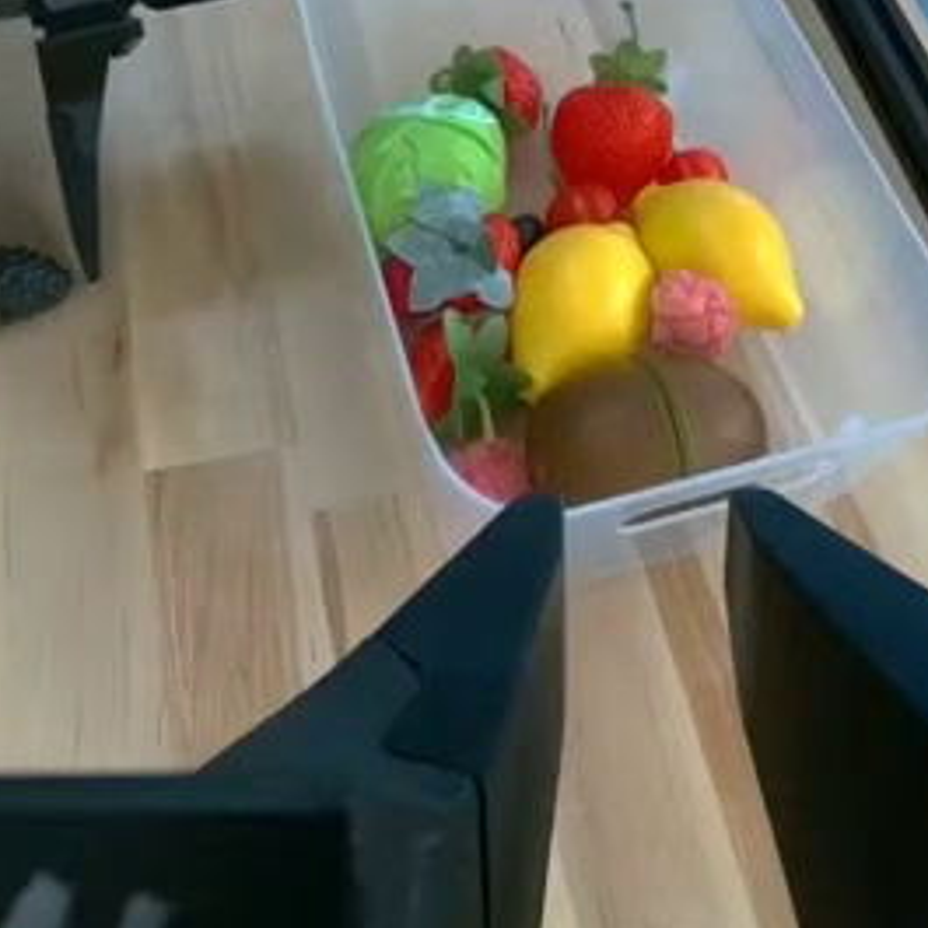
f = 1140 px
Q1. what move in the camera's directions, left/right, up/down and forward/back, gets the tupperware at [884, 309] to where the brown kiwi at [635, 425] is?
Options: 0.075 m to the right, then 0.031 m up, then 0.032 m back | 0.075 m to the right, then 0.031 m down, then 0.032 m back | 0.075 m to the left, then 0.031 m down, then 0.032 m back | 0.075 m to the left, then 0.031 m up, then 0.032 m back
A1. 0.075 m to the left, then 0.031 m down, then 0.032 m back

Q2. Can you confirm whether the brown kiwi is wider than 0.07 m?
Options: Yes | No
A2. No

